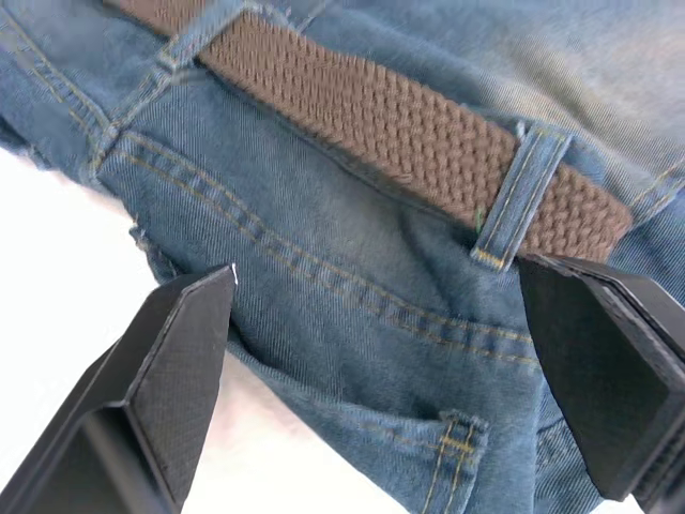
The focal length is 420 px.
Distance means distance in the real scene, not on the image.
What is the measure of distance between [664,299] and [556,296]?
0.060 ft

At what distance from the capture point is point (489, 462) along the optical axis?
0.107 meters

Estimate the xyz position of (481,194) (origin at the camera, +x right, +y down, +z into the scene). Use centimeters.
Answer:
(4.1, -1.7, 12.4)

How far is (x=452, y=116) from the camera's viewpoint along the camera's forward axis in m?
0.130

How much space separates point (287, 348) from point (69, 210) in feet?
0.381

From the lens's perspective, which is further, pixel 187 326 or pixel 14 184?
pixel 14 184

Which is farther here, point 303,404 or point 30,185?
point 30,185

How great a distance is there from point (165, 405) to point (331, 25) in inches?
6.49

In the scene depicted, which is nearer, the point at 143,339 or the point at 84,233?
the point at 143,339

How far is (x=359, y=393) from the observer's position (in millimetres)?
123

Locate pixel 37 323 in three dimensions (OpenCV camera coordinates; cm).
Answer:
(-12.1, 2.8, 16.2)

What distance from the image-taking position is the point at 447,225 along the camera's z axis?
131mm

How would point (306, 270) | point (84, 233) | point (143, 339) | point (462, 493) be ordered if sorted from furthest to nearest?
point (84, 233) → point (306, 270) → point (462, 493) → point (143, 339)

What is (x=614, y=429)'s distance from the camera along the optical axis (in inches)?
2.59

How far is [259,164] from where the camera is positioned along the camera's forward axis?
149 mm

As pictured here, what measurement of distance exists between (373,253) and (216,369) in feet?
0.213

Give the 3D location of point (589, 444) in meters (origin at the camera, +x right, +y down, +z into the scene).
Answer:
(0.043, 0.034, 0.073)

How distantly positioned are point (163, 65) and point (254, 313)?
4.13 inches

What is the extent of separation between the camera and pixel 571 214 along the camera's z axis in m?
0.119

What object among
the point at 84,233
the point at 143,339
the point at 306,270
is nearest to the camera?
the point at 143,339

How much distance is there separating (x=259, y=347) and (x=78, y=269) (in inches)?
3.57

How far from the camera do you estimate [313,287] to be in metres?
0.132

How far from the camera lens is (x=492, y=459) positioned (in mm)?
107
